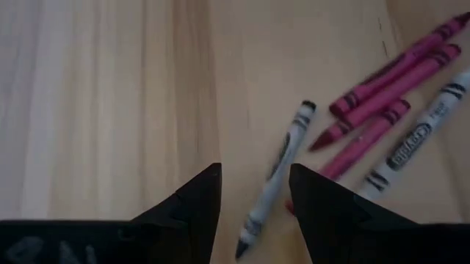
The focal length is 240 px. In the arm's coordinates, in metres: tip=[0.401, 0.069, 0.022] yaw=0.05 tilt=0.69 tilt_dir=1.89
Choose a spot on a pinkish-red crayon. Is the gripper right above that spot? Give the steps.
Pinkish-red crayon: at (399, 66)
Going straight down, the gripper lands at: (263, 180)
Gap right in the picture ≈ 0.076 m
Gap up in the picture ≈ 0.056 m
Picture right, in the arm's axes = (cos(yaw), sin(yaw)) = (cos(0.05), sin(0.05)) = (0.999, 0.050)
Picture up, in the arm's axes = (-sin(yaw), cos(yaw)) = (-0.050, 0.999)
Move = gap right × picture right + gap up × picture up = 0.076 × (0.999, 0.050) + 0.056 × (-0.050, 0.999) = (0.073, 0.060) m
Target = tip + move = (0.401, 0.069) + (0.073, 0.060) = (0.474, 0.129) m
Distance to move = √(0.073² + 0.060²) = 0.094 m
Lined up (within 0.02 m)? 0.094 ≥ 0.02, so no
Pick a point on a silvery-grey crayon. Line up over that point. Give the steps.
Silvery-grey crayon: at (258, 213)
Going straight down, the gripper lands at: (263, 180)
Gap right in the picture ≈ -0.003 m
Gap up in the picture ≈ -0.017 m
Picture right, in the arm's axes = (cos(yaw), sin(yaw)) = (cos(0.05), sin(0.05)) = (0.999, 0.050)
Picture up, in the arm's axes = (-sin(yaw), cos(yaw)) = (-0.050, 0.999)
Move = gap right × picture right + gap up × picture up = -0.003 × (0.999, 0.050) + (-0.017) × (-0.050, 0.999) = (-0.002, -0.017) m
Target = tip + move = (0.401, 0.069) + (-0.002, -0.017) = (0.399, 0.052) m
Distance to move = √((-0.002)² + (-0.017)²) = 0.017 m
Lined up to begin with (within 0.02 m)? 0.017 < 0.02, so yes
